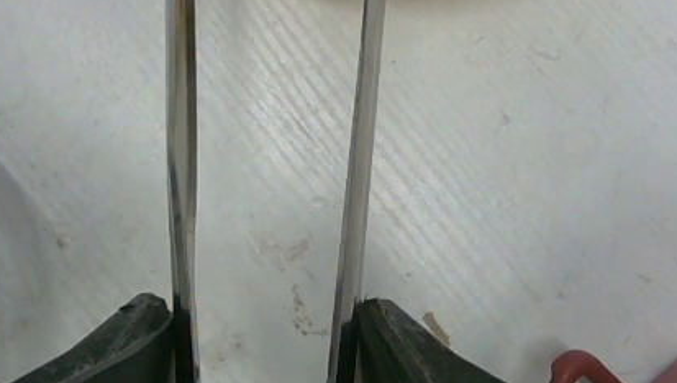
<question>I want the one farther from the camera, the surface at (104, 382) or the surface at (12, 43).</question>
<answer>The surface at (12, 43).</answer>
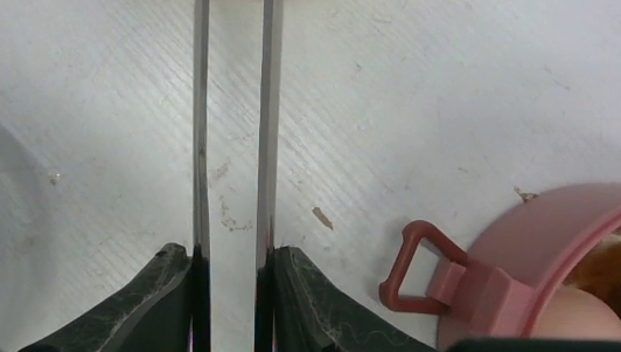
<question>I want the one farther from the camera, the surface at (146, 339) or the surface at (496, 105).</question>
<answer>The surface at (496, 105).</answer>
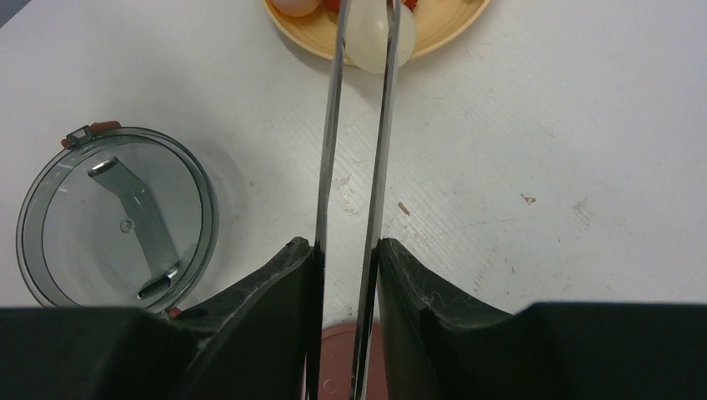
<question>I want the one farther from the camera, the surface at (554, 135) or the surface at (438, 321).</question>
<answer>The surface at (554, 135).</answer>
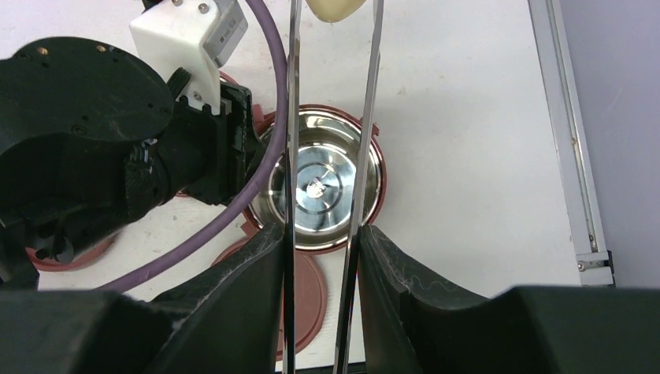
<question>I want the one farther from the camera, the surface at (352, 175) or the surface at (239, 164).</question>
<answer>The surface at (352, 175).</answer>
